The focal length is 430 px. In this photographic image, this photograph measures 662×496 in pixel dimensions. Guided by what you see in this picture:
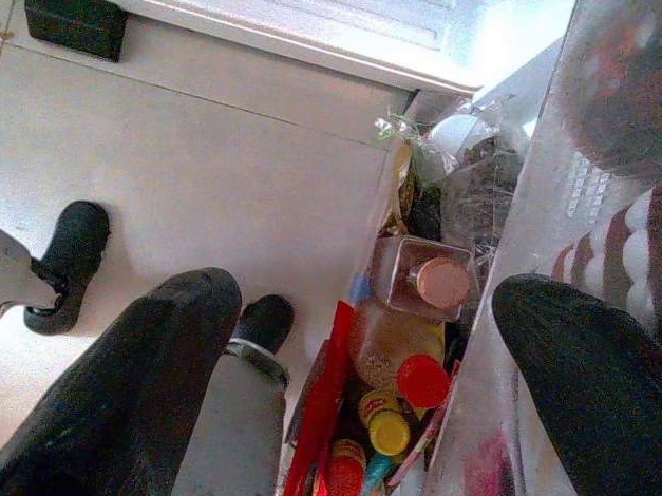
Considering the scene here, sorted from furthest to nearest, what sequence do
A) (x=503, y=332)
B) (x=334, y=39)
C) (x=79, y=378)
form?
1. (x=334, y=39)
2. (x=503, y=332)
3. (x=79, y=378)

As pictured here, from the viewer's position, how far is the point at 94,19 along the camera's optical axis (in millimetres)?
557

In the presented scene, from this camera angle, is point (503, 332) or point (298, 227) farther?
point (298, 227)

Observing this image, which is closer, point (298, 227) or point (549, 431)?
point (549, 431)

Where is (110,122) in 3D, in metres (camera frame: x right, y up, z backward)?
(-0.309, 0.175, -0.595)

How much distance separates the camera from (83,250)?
591mm

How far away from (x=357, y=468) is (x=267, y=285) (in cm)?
34.3

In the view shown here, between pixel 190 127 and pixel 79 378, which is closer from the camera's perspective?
pixel 79 378

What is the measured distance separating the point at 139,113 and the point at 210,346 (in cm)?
59.9

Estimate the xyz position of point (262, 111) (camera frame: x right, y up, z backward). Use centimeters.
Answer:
(-9.7, 19.3, -60.1)

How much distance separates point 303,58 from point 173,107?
7.62 inches

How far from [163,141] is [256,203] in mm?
155

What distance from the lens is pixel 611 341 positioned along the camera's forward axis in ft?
0.222

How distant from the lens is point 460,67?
1.679 feet

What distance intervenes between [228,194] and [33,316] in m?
0.295

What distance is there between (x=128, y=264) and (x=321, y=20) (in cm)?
43.0

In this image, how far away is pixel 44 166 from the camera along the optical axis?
0.603m

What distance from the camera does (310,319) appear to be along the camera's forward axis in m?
0.649

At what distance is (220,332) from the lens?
9.5 cm

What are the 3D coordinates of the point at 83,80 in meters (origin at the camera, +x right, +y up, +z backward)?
(-0.340, 0.230, -0.585)

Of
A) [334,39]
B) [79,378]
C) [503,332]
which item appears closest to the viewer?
[79,378]

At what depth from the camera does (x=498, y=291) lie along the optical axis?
0.105 m

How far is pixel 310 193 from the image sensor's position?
2.050ft
